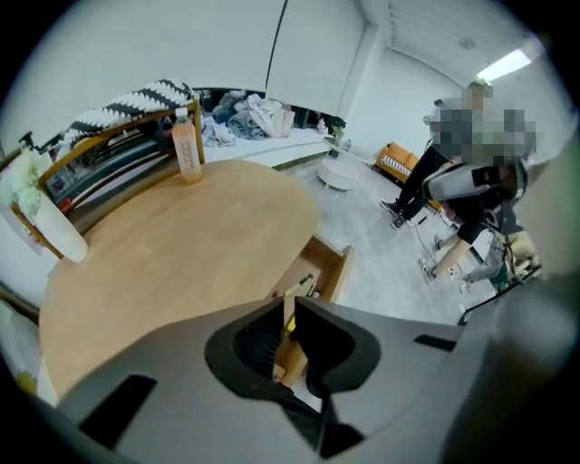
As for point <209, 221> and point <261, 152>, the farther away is point <261, 152>.
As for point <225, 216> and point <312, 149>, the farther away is point <312, 149>.
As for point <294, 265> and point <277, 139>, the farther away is point <277, 139>.
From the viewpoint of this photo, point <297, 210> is 40 cm away.
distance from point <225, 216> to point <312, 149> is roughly 187 cm
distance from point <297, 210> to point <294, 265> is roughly 17 cm
